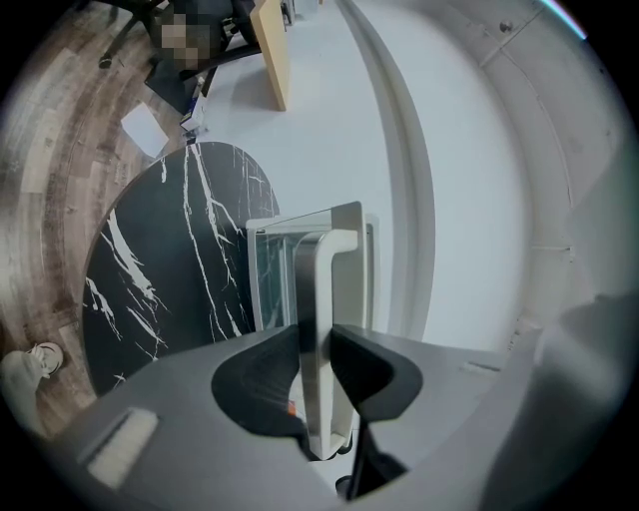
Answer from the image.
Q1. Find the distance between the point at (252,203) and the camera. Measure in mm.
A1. Somewhere near 345 millimeters.

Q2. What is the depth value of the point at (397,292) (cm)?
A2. Its depth is about 82.4 centimeters.

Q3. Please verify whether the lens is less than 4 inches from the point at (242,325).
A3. no

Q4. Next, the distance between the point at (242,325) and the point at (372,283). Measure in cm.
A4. That's roughly 26.2 centimeters.

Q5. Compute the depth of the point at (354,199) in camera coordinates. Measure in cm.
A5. Around 76.3 centimeters.

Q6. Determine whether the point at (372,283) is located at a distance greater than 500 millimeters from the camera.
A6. no

